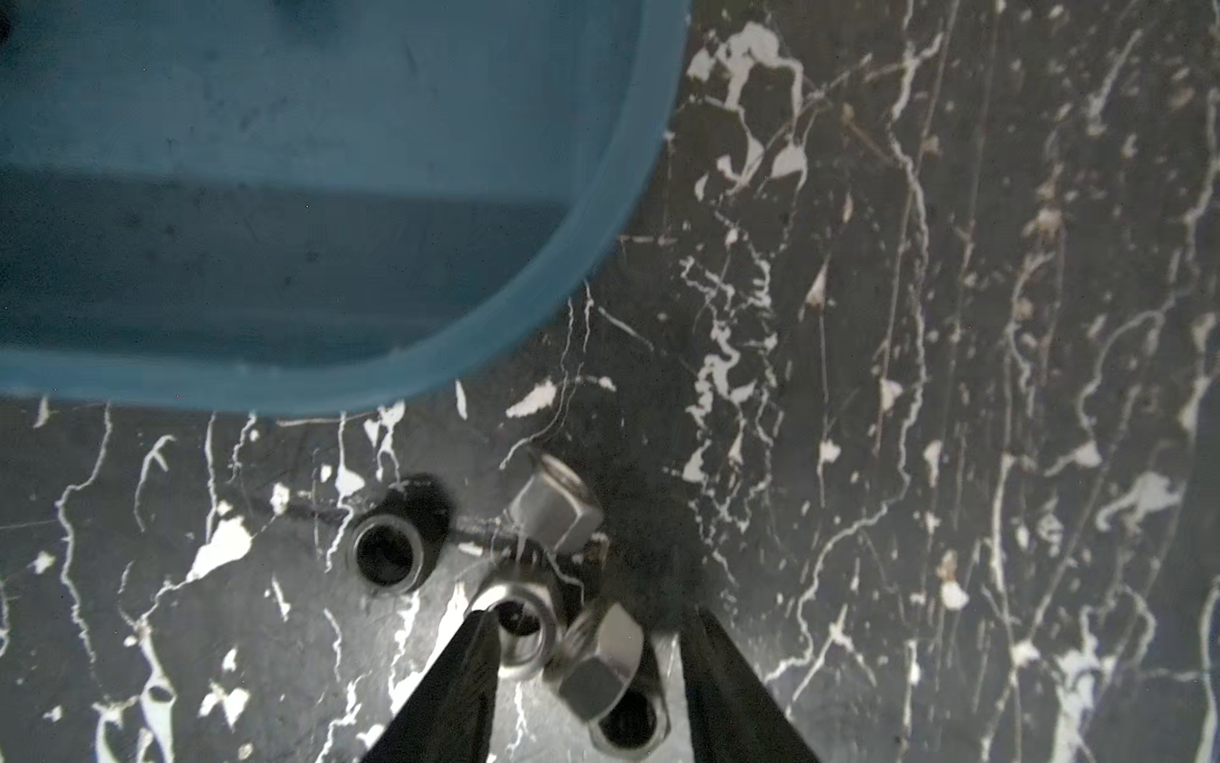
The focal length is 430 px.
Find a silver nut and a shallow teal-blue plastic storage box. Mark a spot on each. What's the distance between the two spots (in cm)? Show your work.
Silver nut: at (556, 512), depth ≈ 9.8 cm
Shallow teal-blue plastic storage box: at (311, 194), depth ≈ 12.0 cm
Difference in the image plane ≈ 10.5 cm
Depth difference = 12.0 - 9.8 = 2.2 cm
Straight-line distance = sqrt(difference in the image plane^2 + depth difference^2) = sqrt(10.5^2 + 2.2^2) = 10.7 cm
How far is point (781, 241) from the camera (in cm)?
11.7
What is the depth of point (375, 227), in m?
0.119
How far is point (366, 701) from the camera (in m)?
0.123
